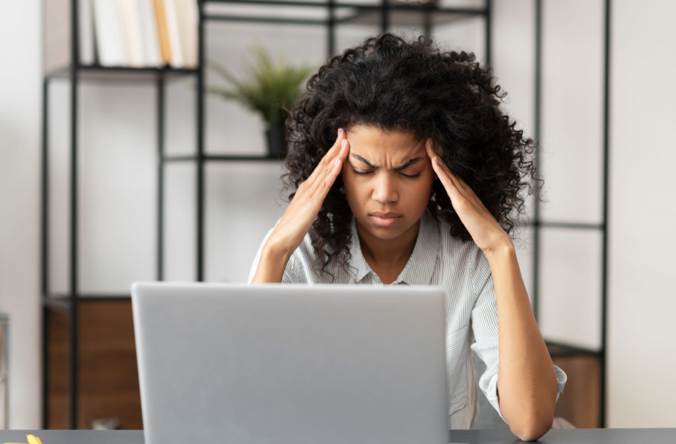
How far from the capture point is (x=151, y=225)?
9.62ft

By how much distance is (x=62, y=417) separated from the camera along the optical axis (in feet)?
9.20

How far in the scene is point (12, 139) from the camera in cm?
275

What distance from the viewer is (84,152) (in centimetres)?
284

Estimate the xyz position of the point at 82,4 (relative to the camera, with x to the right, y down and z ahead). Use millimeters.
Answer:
(-902, -767, 2781)

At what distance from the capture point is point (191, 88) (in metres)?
2.91

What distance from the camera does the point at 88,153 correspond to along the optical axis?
2.84 m

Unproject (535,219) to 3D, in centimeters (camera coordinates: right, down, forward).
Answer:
(73, -1, 292)

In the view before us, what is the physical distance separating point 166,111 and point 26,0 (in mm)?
605

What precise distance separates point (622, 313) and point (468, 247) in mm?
1405

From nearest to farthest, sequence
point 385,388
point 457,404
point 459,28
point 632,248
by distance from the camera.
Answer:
point 385,388, point 457,404, point 632,248, point 459,28

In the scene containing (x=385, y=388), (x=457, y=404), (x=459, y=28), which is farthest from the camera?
(x=459, y=28)

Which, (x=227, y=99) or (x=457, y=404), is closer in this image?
(x=457, y=404)

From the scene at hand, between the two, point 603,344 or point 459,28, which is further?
point 459,28

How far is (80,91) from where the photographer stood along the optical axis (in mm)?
2838

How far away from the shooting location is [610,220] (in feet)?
9.04

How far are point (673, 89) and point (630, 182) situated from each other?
34cm

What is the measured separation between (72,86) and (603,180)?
1783 millimetres

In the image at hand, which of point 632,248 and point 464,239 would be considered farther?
point 632,248

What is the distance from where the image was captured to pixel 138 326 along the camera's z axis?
3.08 feet

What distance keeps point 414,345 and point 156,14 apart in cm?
193

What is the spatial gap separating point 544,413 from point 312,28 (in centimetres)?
219

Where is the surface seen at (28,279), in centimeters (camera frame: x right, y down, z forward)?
(-110, 21, 279)
